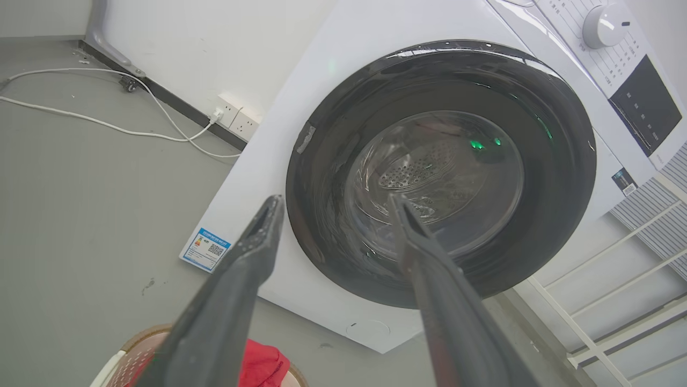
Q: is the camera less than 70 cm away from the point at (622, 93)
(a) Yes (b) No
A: a
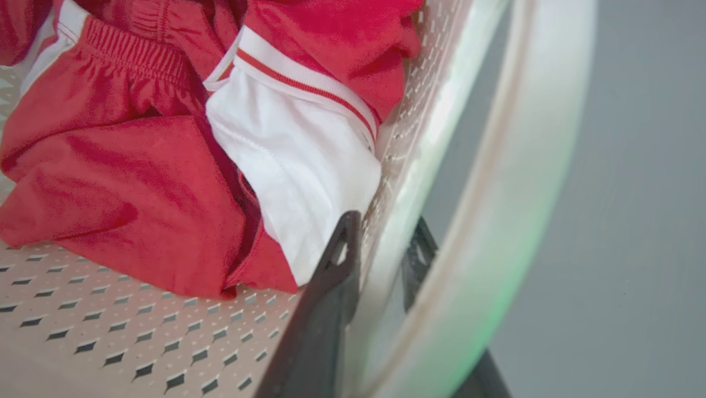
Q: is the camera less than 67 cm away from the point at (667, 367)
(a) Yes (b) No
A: a
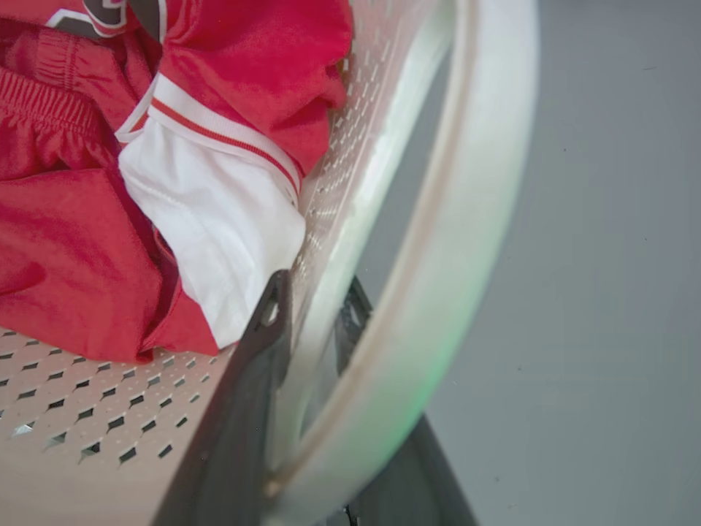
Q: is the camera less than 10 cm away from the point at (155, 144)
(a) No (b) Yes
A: a
